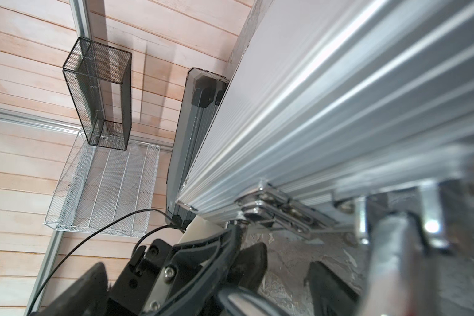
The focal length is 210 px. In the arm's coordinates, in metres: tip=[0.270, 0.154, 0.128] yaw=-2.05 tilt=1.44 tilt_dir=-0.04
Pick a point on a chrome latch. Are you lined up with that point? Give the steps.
Chrome latch: at (267, 206)
Where the gripper would land, going straight down: (254, 277)
Offset right in the picture: about 0.035 m
Offset up in the picture: about 0.018 m
Picture right, in the arm's axes = (cos(yaw), sin(yaw)) = (cos(-2.05), sin(-2.05)) = (-0.461, -0.887)
Picture up, in the arm's axes = (-sin(yaw), cos(yaw)) = (0.887, -0.461)
Move = offset right * picture right + offset up * picture up = 0.035 * (-0.461, -0.887) + 0.018 * (0.887, -0.461) = (0.000, -0.039) m
New position = tip + move = (0.270, 0.154) + (0.000, -0.039) = (0.270, 0.115) m
Distance to move = sqrt(0.000^2 + (-0.039)^2) = 0.039 m
Lined up (within 0.02 m)? 0.039 >= 0.02, so no
